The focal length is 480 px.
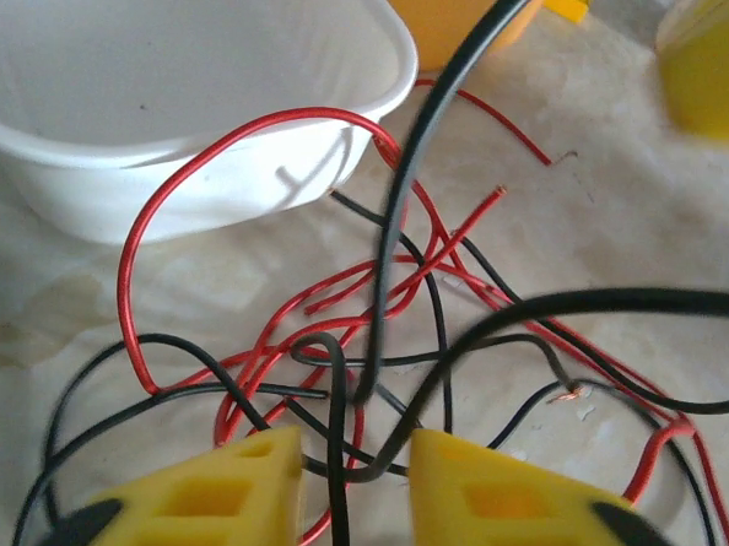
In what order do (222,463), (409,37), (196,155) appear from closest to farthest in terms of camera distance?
(222,463) < (196,155) < (409,37)

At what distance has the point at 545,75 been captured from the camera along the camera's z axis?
33.4 cm

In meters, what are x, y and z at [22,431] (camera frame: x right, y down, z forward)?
(-0.106, 0.049, 0.145)

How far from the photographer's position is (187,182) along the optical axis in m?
0.15

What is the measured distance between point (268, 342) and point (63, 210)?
83 mm

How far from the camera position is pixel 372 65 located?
21.1cm

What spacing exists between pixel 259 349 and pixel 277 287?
2.8 centimetres

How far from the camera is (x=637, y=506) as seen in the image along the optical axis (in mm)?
187

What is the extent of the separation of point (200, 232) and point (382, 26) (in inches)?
4.52

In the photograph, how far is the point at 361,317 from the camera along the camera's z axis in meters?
0.19

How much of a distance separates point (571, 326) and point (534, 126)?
0.448ft

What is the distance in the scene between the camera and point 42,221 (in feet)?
0.60

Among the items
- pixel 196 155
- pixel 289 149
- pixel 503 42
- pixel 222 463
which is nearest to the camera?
pixel 222 463

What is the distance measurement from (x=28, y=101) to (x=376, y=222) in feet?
0.53

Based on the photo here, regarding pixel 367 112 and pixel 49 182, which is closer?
pixel 49 182

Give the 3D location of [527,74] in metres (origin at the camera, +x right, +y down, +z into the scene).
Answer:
(0.110, -0.134, 0.328)

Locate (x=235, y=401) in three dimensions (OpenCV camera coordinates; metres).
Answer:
(-0.042, 0.042, 0.155)

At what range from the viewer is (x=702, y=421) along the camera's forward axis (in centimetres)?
21.6

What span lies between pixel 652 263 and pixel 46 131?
0.992ft

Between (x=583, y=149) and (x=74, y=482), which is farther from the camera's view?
(x=583, y=149)

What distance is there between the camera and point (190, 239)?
19.6 cm

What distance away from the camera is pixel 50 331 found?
0.16 meters

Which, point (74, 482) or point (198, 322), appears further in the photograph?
point (198, 322)
